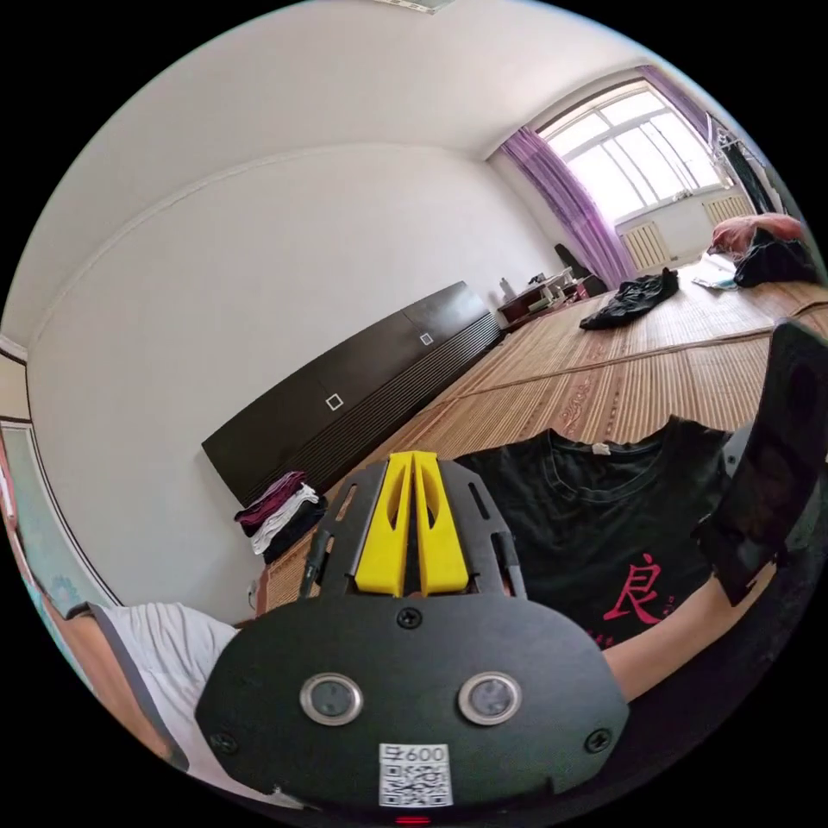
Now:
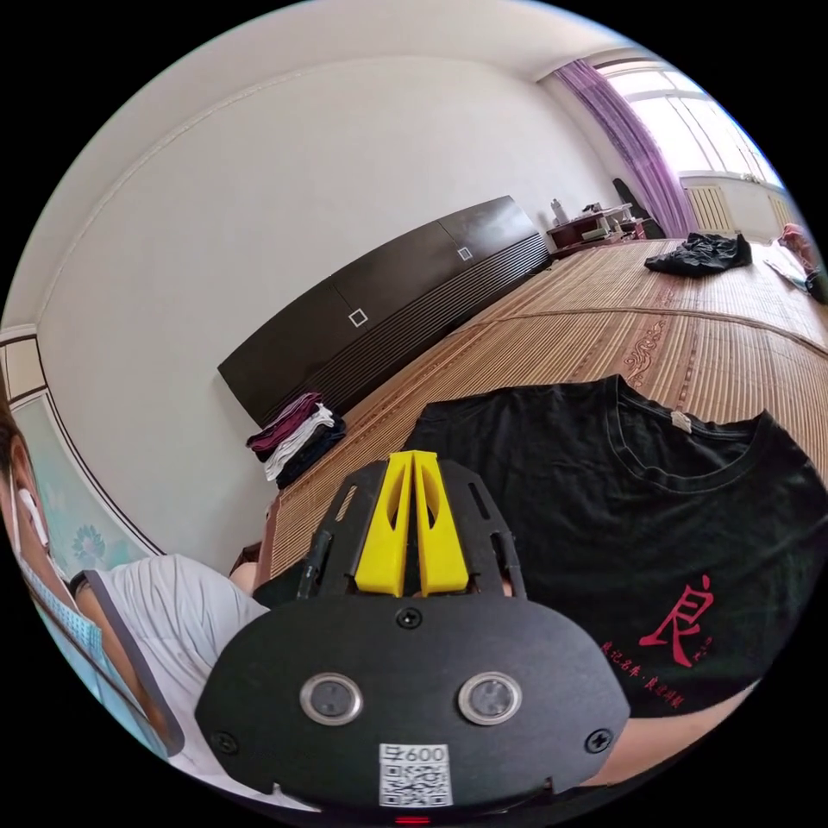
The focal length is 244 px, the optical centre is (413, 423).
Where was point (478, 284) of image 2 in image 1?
[440, 365]
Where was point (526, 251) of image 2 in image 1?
[480, 330]
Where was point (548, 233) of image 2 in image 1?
[499, 310]
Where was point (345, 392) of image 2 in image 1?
[323, 473]
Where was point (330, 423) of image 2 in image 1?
[315, 500]
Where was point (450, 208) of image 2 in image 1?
[412, 297]
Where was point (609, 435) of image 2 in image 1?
[546, 476]
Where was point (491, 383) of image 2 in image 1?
[455, 452]
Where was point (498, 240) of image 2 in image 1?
[455, 322]
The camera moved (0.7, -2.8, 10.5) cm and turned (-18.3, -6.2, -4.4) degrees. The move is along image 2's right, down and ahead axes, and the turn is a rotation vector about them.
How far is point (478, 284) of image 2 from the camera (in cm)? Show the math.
Match in image 1: (440, 365)
Lens distortion: too large to triangulate
Depth ≈ 143.5 cm
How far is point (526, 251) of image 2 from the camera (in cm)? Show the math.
Match in image 1: (480, 330)
Lens distortion: too large to triangulate
Depth ≈ 148.6 cm
